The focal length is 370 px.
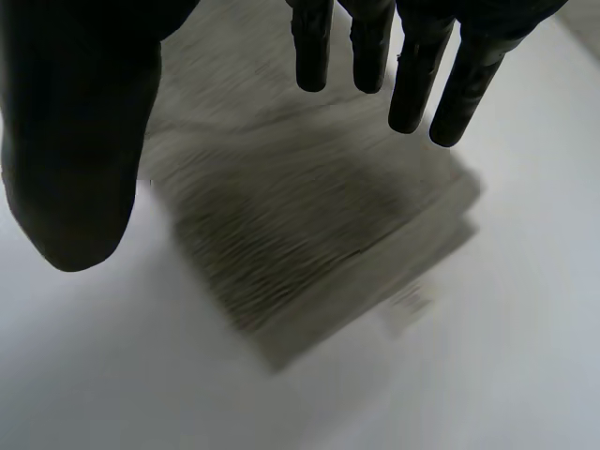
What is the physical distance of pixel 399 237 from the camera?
22.0cm

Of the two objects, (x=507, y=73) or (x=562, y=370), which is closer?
(x=562, y=370)

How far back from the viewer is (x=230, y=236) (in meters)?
0.181

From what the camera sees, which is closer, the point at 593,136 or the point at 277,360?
the point at 277,360

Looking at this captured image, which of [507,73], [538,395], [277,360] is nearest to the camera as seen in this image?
[277,360]

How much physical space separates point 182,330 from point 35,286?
60 millimetres

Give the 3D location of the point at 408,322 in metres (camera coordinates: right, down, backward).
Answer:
(0.060, 0.054, -0.198)

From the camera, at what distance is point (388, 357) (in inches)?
7.25

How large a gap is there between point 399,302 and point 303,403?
7.6cm

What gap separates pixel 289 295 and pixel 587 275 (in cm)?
24.7

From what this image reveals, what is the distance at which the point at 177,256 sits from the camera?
16.7cm

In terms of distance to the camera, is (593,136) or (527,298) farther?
(593,136)

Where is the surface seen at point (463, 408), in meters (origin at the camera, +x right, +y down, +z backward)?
(0.086, 0.096, -0.189)

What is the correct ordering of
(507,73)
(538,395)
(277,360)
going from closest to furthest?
(277,360)
(538,395)
(507,73)

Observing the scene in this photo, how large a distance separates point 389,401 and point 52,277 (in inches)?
6.23

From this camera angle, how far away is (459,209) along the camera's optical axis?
251mm

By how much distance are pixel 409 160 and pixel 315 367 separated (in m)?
0.150

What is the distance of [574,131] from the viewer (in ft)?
1.264

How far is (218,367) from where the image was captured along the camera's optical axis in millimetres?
155

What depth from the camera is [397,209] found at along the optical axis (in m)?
0.227

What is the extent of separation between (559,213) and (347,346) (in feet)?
0.774

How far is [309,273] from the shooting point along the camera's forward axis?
0.188 meters

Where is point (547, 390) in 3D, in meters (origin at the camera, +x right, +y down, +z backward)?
(0.148, 0.100, -0.216)
